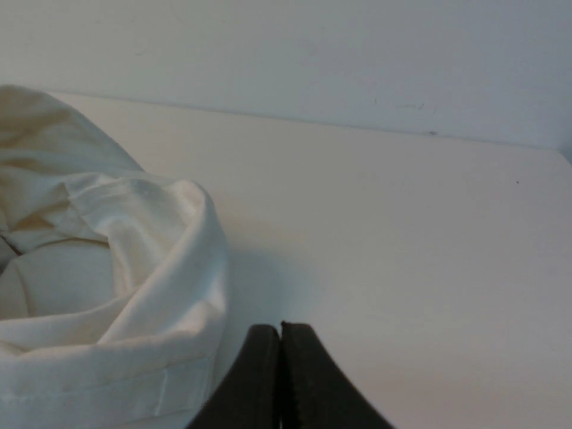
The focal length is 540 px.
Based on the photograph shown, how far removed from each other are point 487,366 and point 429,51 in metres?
0.48

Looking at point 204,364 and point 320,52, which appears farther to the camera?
point 320,52

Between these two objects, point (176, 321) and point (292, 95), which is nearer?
point (176, 321)

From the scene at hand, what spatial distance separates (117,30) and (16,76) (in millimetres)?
127

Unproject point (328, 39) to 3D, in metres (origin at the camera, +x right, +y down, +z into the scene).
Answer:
(0.040, -0.169, 0.529)

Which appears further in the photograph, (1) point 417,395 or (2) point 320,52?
(2) point 320,52

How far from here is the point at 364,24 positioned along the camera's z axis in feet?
1.70

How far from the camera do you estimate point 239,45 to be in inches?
21.17

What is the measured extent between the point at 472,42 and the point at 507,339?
300 millimetres

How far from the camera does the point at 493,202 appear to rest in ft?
1.67

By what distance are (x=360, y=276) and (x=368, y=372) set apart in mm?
86

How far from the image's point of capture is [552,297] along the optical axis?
408 mm

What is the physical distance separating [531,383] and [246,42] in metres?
0.49

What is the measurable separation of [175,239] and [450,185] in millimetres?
307

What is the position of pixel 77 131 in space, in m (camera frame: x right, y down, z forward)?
(-0.118, -0.047, 0.300)

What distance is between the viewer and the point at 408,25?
51.9cm

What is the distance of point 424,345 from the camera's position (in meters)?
0.34

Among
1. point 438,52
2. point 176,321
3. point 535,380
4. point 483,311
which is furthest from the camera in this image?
point 438,52

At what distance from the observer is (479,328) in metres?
0.36

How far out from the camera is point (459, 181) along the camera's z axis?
0.53 m

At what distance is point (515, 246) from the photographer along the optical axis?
45.3 cm

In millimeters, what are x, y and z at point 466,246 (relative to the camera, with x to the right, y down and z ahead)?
(142, 26, 439)

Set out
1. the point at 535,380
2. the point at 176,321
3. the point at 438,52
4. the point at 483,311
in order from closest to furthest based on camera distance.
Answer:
1. the point at 535,380
2. the point at 176,321
3. the point at 483,311
4. the point at 438,52
